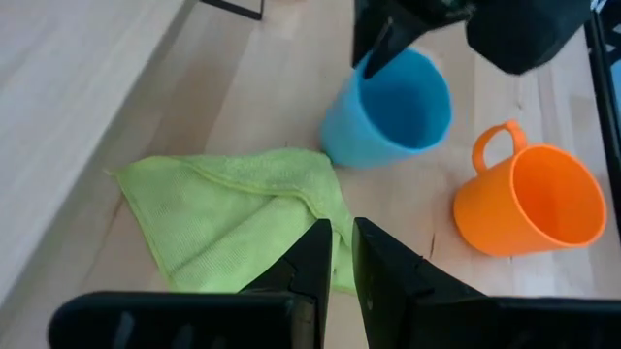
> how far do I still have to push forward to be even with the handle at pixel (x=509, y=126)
18.1 cm
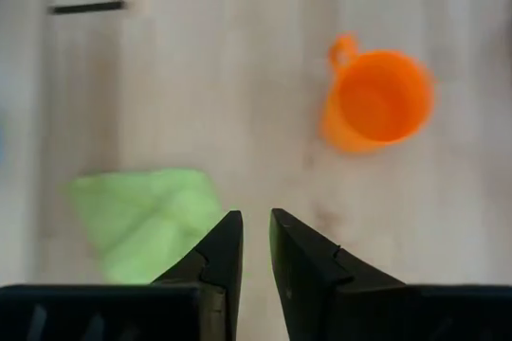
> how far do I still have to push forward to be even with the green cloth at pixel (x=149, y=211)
24.1 cm
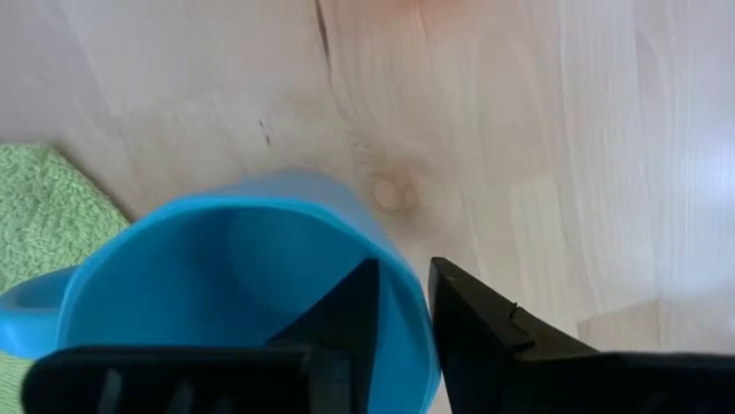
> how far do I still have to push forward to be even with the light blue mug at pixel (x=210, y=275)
2.8 cm
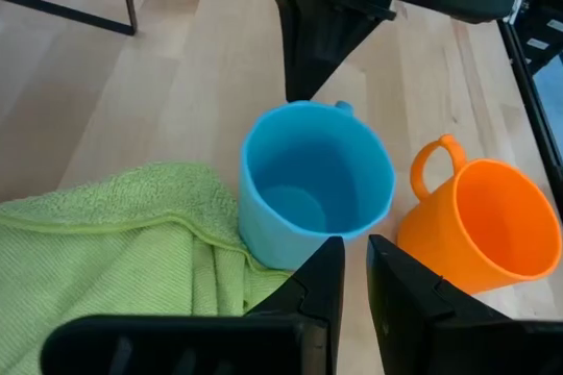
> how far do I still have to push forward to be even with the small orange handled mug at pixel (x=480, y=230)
15.5 cm
